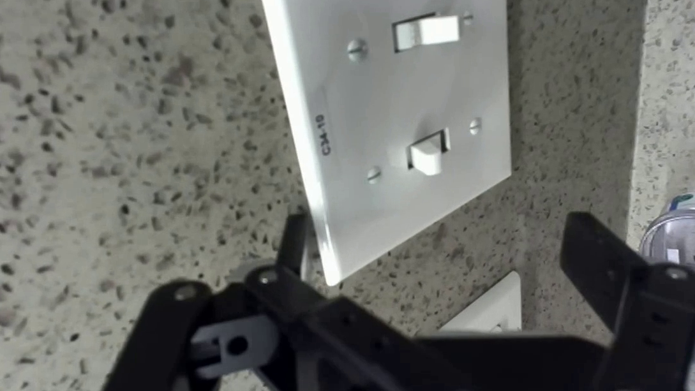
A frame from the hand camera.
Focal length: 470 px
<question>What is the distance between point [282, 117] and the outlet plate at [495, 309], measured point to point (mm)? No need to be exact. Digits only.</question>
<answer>169</answer>
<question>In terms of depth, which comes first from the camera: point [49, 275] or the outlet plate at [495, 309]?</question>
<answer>point [49, 275]</answer>
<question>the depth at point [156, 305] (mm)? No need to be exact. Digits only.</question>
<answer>103</answer>
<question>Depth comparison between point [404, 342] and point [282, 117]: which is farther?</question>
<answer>point [282, 117]</answer>
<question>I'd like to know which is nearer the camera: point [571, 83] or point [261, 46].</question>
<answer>point [261, 46]</answer>
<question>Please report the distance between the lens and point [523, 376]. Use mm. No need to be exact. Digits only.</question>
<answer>86</answer>
